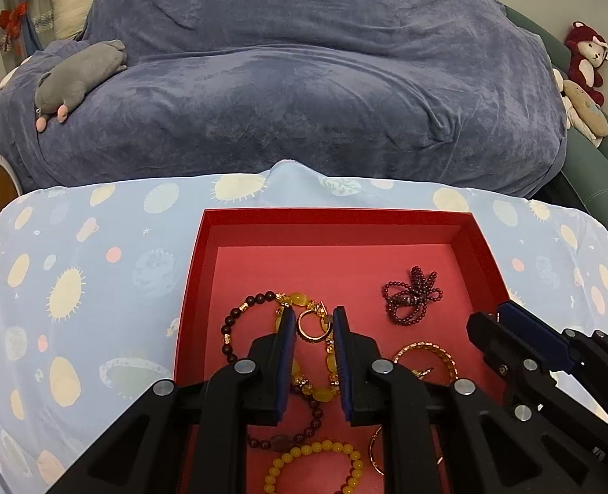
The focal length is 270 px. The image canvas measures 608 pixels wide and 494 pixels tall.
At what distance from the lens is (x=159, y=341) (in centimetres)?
18.6

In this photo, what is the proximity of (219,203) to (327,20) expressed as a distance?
897mm

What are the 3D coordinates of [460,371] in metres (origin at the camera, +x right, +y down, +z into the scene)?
(0.128, 0.103, 0.179)

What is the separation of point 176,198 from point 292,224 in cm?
14.9

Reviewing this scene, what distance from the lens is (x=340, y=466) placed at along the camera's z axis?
0.14 m

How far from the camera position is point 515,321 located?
0.11 meters

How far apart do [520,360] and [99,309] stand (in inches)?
12.00

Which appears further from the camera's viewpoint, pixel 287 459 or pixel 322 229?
pixel 322 229

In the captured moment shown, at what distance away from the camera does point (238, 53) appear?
28.68 inches

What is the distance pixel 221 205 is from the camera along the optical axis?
27.0cm

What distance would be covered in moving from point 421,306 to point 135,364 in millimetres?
242

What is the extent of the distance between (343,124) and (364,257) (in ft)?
1.66

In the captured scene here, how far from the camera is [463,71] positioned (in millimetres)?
714

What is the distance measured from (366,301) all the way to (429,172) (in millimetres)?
680

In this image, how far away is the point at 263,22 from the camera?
0.72 m

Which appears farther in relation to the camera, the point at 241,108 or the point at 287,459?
the point at 241,108

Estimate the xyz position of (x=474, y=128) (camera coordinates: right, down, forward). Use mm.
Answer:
(494, -346, 621)

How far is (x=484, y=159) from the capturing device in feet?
2.24

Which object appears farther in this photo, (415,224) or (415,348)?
(415,224)

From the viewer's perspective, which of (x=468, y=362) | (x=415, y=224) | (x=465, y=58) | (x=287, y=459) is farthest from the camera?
(x=465, y=58)

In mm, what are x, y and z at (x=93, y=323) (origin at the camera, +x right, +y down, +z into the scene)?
(-194, 70, 186)

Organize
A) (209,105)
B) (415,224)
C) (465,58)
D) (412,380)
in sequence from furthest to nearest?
(465,58), (209,105), (415,224), (412,380)

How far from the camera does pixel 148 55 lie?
79.3 centimetres
